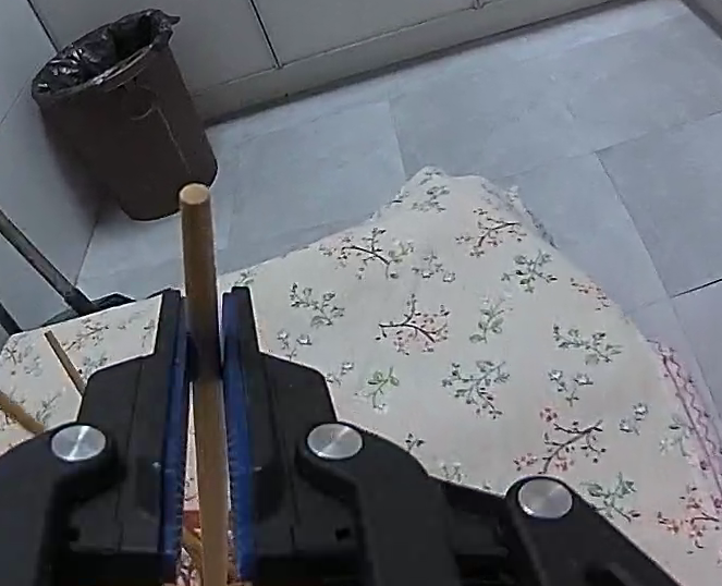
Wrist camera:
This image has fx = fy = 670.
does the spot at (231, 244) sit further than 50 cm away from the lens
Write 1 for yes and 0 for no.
1
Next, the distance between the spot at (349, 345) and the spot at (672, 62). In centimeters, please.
That's roughly 87.7 cm.
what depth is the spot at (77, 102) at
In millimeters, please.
The depth is 954 mm.
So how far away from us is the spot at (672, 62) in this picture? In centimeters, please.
It's about 104.3 cm away.
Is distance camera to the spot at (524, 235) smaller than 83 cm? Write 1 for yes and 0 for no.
1
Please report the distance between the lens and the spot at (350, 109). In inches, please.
48.1 in.
